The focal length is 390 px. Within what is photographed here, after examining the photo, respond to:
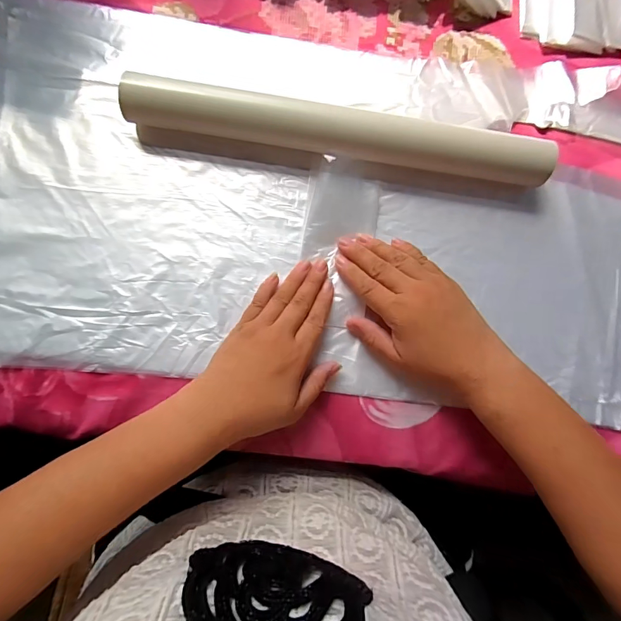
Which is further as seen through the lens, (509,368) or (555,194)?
(555,194)

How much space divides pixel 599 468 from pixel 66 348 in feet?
1.304

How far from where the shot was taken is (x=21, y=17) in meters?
0.332

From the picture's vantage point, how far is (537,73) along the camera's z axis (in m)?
0.354

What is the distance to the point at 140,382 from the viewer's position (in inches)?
12.81

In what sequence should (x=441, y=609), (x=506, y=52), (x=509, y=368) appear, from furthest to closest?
(x=506, y=52), (x=509, y=368), (x=441, y=609)

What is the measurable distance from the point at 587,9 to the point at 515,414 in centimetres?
37.8

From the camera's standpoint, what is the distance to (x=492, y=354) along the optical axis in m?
0.293

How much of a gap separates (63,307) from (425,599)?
0.340 m

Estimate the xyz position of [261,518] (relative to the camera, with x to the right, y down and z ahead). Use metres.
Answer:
(-0.038, 0.159, 0.308)

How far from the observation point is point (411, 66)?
1.175 ft

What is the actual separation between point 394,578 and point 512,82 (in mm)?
424

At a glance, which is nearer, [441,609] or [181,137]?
[441,609]

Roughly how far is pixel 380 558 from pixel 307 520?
0.059m

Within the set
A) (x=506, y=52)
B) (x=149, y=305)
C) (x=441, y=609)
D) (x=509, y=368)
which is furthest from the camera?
(x=506, y=52)

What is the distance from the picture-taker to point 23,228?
12.86 inches

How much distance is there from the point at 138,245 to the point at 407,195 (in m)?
0.238

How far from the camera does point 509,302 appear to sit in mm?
350

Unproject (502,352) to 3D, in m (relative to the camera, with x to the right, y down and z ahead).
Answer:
(0.145, 0.032, 0.296)

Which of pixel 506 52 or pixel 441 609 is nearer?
pixel 441 609

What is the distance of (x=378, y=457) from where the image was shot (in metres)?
0.338

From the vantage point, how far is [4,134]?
0.326 meters

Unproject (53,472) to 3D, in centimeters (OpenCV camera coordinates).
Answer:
(-16.6, 10.5, 25.8)
